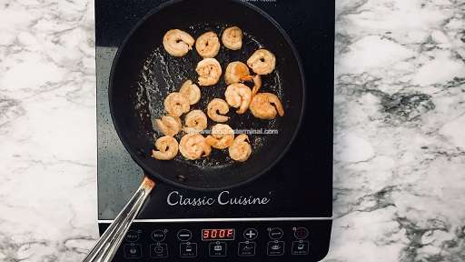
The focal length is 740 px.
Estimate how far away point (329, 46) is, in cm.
89.2
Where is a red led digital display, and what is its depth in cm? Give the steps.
Position in the image: (217, 235)
Edge pixels: (202, 235), (234, 234)
Apparent span = √((234 − 202)² + (235 − 234)²) = 32 px
True span ≈ 4.0 cm
Depth = focal length × true span ÷ apparent span = 740 × 4.0 ÷ 32 = 92.5 cm
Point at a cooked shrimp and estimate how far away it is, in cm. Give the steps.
Position in the image: (266, 105)
Edge pixels: (251, 103), (283, 109)
Apparent span = √((283 − 251)² + (109 − 103)²) = 33 px
True span ≈ 4.0 cm
Depth = focal length × true span ÷ apparent span = 740 × 4.0 ÷ 33 = 89.7 cm
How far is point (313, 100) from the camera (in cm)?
89.6
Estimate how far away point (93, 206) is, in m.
0.911
